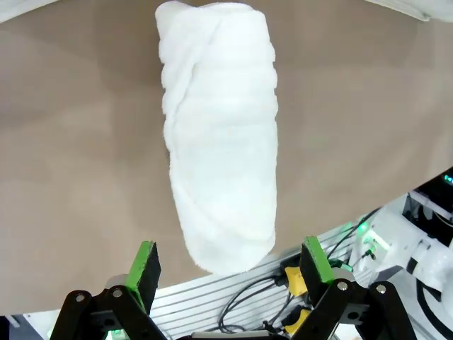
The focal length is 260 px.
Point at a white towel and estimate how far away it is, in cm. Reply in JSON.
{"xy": [217, 53], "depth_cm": 13.9}
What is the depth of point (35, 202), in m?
0.189
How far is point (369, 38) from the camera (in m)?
0.247
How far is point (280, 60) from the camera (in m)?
0.220
